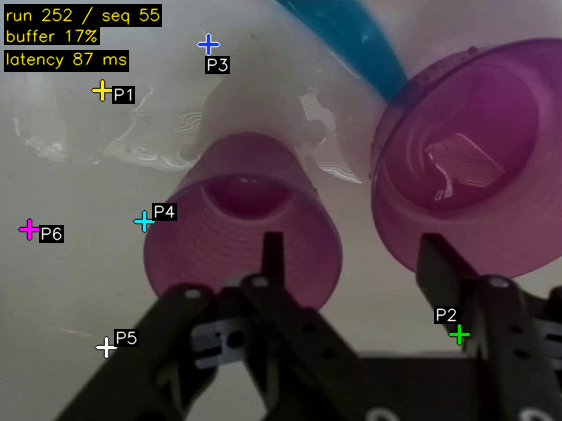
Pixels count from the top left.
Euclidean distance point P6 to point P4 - 69 mm
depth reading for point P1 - 215 mm
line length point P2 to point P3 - 165 mm
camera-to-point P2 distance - 137 mm
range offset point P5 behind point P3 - 96 mm
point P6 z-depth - 252 mm
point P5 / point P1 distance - 183 mm
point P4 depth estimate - 253 mm
